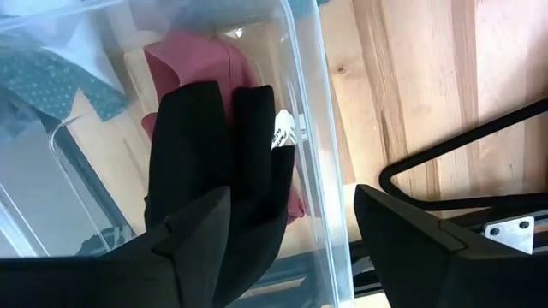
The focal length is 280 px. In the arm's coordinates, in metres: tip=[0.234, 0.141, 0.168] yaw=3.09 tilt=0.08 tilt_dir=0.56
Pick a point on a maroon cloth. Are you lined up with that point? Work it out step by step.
Maroon cloth: pixel (193, 59)
Spot straight below the gripper: (296, 103)
Offset right in the image ~ -0.073 m
Offset up in the image ~ 0.043 m
Image right, in the arm's axes = (cos(yaw), sin(yaw)) = (cos(3.09), sin(3.09)) = (-0.999, 0.052)
Image up, in the arm's axes = (-sin(yaw), cos(yaw)) = (-0.052, -0.999)
Move = offset right * image right + offset up * image up = -0.073 * (-0.999, 0.052) + 0.043 * (-0.052, -0.999) = (0.071, -0.047) m
Goal = tip + move = (0.234, 0.141) + (0.071, -0.047) = (0.305, 0.094) m
Length of the move = sqrt(0.071**2 + (-0.047)**2) = 0.085 m
Lined up (within 0.02 m)? 0.085 >= 0.02, so no
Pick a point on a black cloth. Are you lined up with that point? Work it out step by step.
Black cloth: pixel (217, 162)
Spot straight below the gripper: (296, 103)
Offset right in the image ~ -0.052 m
Offset up in the image ~ -0.020 m
Image right, in the arm's axes = (cos(yaw), sin(yaw)) = (cos(3.09), sin(3.09)) = (-0.999, 0.052)
Image up, in the arm's axes = (-sin(yaw), cos(yaw)) = (-0.052, -0.999)
Move = offset right * image right + offset up * image up = -0.052 * (-0.999, 0.052) + (-0.020) * (-0.052, -0.999) = (0.053, 0.017) m
Goal = tip + move = (0.234, 0.141) + (0.053, 0.017) = (0.287, 0.158) m
Length of the move = sqrt(0.053**2 + 0.017**2) = 0.056 m
Lined up (within 0.02 m)? 0.056 >= 0.02, so no
